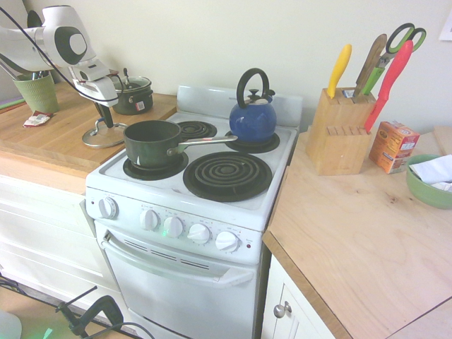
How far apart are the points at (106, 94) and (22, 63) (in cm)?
19.5
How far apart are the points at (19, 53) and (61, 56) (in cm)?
9.6
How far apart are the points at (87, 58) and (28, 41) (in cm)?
14.2
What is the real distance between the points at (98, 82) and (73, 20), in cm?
15.3
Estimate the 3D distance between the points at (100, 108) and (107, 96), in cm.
10.0
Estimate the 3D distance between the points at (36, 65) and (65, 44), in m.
0.095
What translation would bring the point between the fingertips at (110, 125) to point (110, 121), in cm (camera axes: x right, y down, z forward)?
0.7, -1.1, -1.6
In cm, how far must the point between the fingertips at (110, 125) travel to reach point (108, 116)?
3.9
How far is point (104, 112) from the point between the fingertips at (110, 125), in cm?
5.7
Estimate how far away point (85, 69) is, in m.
0.738
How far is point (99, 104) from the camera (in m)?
0.834
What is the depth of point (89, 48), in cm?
74.8
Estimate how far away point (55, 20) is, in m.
0.648
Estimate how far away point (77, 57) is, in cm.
67.2
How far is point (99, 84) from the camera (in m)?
0.745
